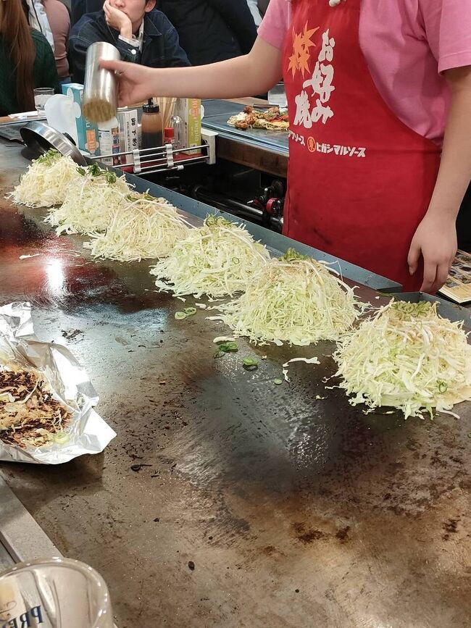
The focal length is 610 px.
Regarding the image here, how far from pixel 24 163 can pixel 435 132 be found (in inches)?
111

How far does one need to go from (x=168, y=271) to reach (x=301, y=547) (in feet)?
4.97

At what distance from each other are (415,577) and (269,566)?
0.92ft

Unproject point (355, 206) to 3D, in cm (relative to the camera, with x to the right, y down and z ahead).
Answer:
(53, -47, 269)

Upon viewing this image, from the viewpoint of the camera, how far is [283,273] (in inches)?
86.4

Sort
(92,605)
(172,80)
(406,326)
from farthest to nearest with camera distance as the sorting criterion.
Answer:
(172,80) → (406,326) → (92,605)

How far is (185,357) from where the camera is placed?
1959 millimetres

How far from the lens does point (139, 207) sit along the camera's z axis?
2.88 m

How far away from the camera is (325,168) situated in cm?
271

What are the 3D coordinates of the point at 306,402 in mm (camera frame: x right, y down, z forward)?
(203, 251, 1733)

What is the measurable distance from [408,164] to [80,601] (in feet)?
7.19

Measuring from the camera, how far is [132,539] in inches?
49.8

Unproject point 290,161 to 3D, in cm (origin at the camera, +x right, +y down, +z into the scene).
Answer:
(27, -75, 302)

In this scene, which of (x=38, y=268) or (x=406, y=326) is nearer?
(x=406, y=326)

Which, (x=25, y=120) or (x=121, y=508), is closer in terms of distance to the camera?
(x=121, y=508)

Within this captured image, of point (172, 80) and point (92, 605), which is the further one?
point (172, 80)

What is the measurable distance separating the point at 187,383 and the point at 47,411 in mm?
413

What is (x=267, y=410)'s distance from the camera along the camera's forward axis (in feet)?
5.55

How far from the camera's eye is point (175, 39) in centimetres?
645

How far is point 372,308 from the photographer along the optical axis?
2.21 m

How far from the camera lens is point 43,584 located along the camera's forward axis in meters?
0.80

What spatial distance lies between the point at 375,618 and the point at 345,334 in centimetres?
110

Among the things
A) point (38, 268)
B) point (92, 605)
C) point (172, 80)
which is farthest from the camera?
point (172, 80)
